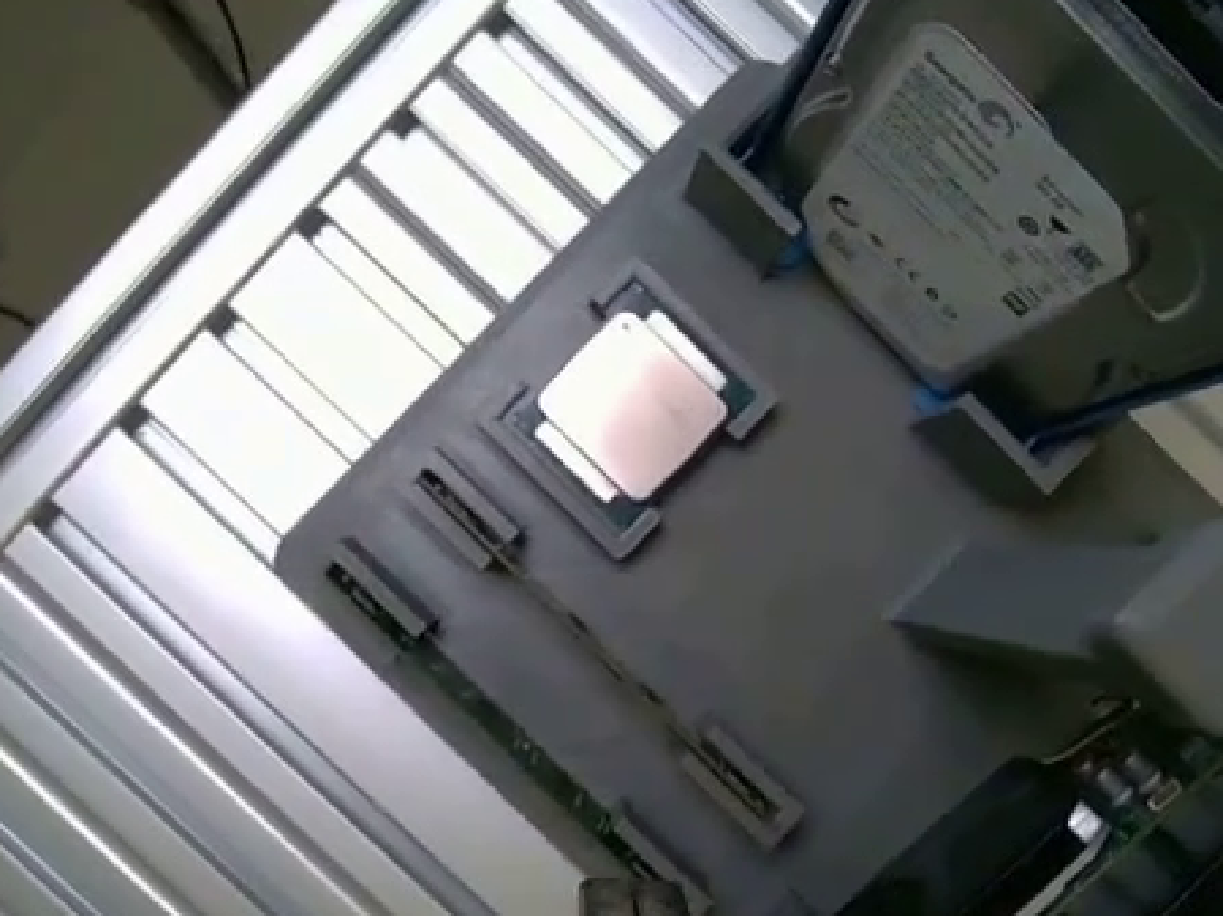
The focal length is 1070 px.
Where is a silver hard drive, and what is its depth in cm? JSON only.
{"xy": [982, 178], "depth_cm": 21.1}
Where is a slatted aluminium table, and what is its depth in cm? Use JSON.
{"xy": [221, 487], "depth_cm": 32.1}
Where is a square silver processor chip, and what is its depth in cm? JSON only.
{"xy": [631, 406], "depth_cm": 29.6}
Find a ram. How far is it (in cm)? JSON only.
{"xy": [506, 716], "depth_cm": 31.5}
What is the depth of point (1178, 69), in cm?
16.1
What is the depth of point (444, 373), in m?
0.312
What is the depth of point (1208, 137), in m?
0.164
